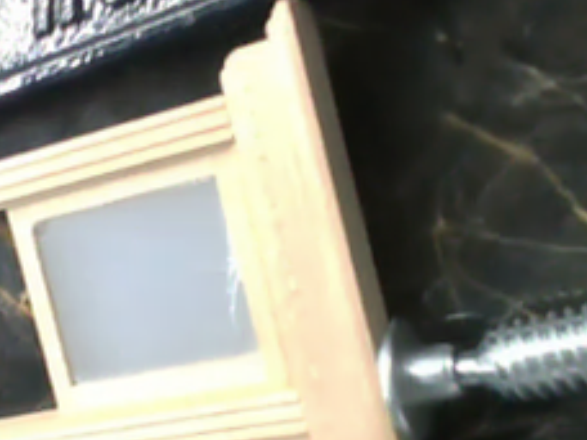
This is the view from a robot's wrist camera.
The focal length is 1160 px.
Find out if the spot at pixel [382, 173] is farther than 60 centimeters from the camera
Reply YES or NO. NO.
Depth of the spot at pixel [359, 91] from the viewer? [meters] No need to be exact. ~0.24 meters.
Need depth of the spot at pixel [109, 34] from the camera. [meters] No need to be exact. ~0.25 meters.
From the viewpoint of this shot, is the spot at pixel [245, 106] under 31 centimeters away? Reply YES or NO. YES.
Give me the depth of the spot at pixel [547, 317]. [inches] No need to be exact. ~9 inches.
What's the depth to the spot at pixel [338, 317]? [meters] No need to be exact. ~0.23 meters.
